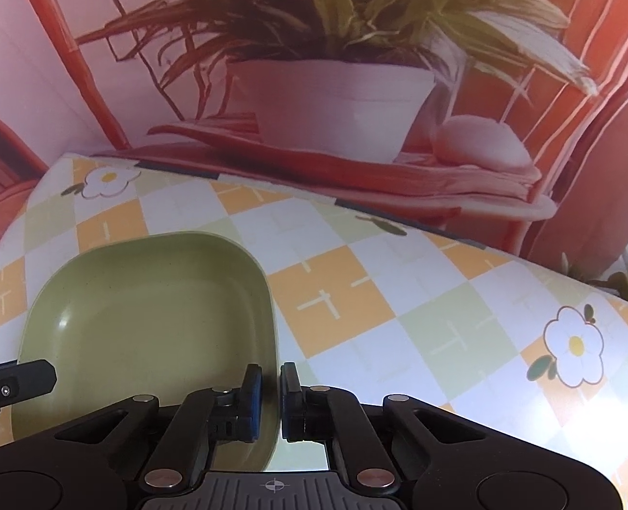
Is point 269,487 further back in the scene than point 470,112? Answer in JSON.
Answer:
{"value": false}
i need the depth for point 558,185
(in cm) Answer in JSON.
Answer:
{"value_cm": 27}
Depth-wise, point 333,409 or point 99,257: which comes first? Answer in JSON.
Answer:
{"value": "point 333,409"}
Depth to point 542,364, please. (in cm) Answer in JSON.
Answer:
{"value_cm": 18}
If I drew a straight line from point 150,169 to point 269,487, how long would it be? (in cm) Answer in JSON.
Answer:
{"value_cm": 29}
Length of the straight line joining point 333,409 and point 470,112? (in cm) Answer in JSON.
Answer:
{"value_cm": 24}
